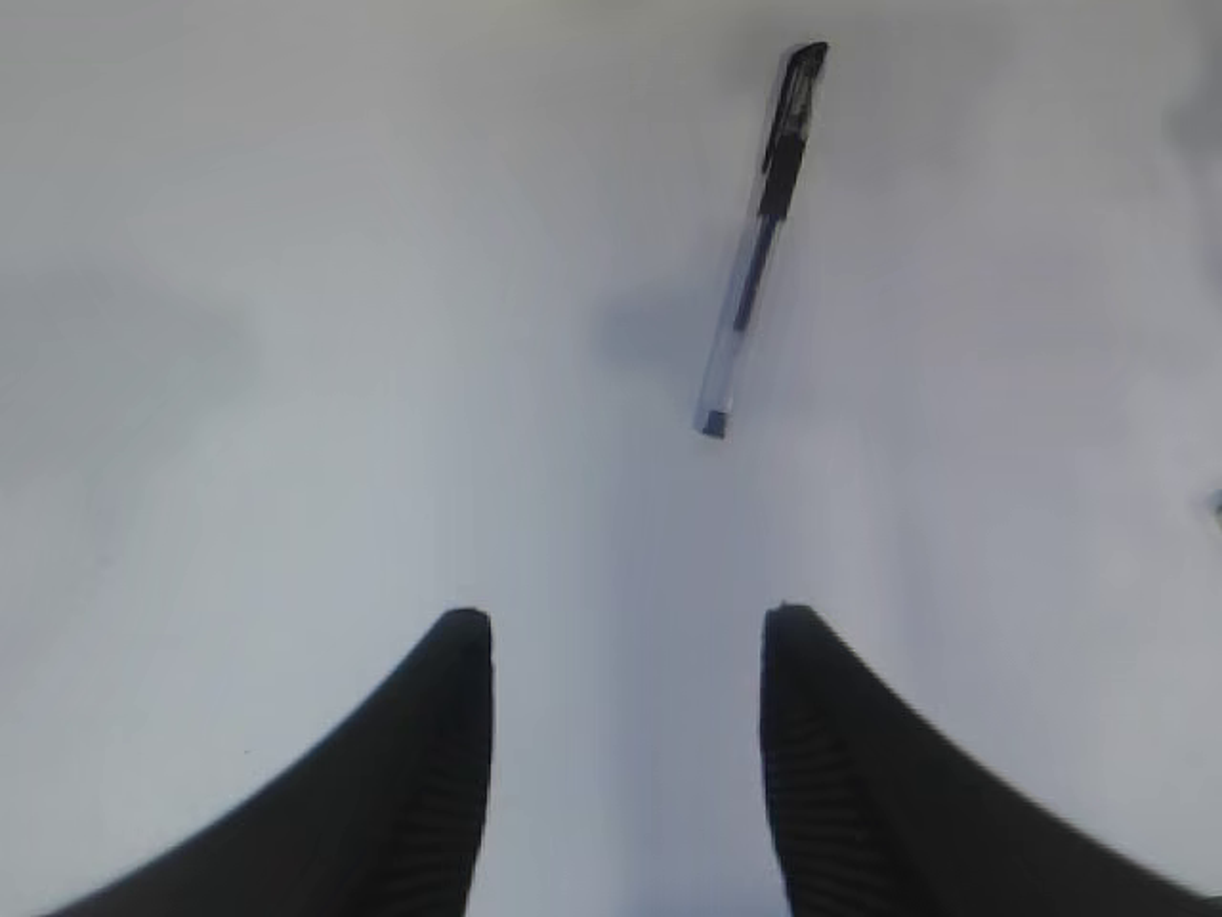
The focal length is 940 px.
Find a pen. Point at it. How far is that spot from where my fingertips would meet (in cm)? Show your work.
Where the fingertips would meet: pixel (628, 675), depth ~ 12.0 cm
Pen: pixel (791, 123), depth ~ 34.1 cm
Forward = object depth - fingertip depth = 34.1 - 12.0 = 22.1 cm
Right of the fingertips ~ 6.3 cm
Down from the fingertips ~ -14.2 cm
Total distance = sqrt(forward**2 + right**2 + down**2) = sqrt(22.1**2 + 6.3**2 + (-14.2)**2) = 27.0 cm
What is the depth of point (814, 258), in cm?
34.6
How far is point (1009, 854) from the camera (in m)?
0.068
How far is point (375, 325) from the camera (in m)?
0.319
